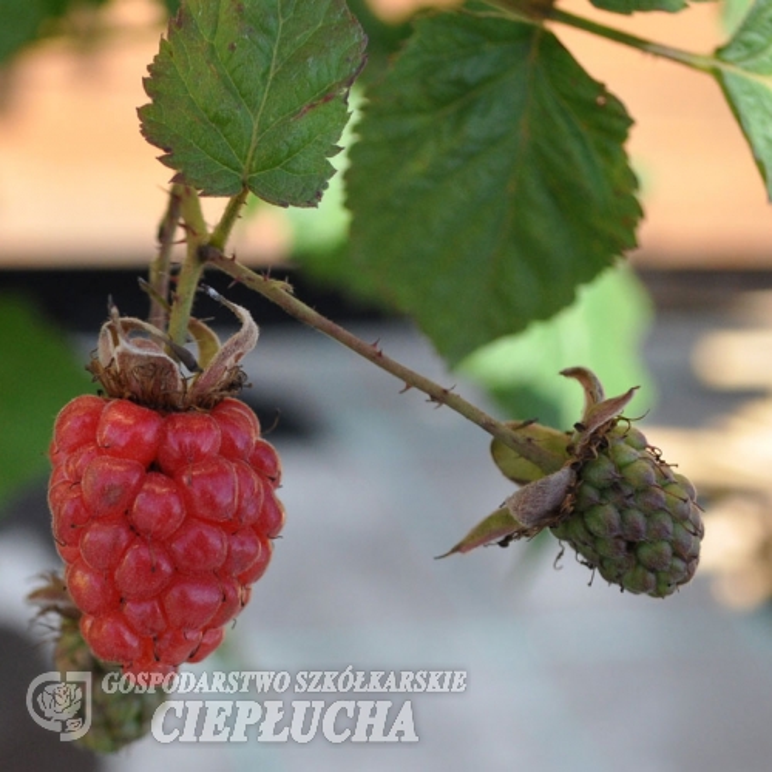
<question>Please work out how wide the dried sepal at pixel [162, 360] is. [inches]</question>
<answer>0.8 inches</answer>
<question>Quick check: the green leaf at pixel [488, 181] wider than 1 inch?</question>
<answer>Yes</answer>
<question>Need depth of the green leaf at pixel [488, 181] from the camera. [inches]</question>
<answer>10.1 inches</answer>
<question>Would the red raspberry make it through a 0.55 inches-wide passage?</question>
<answer>No</answer>
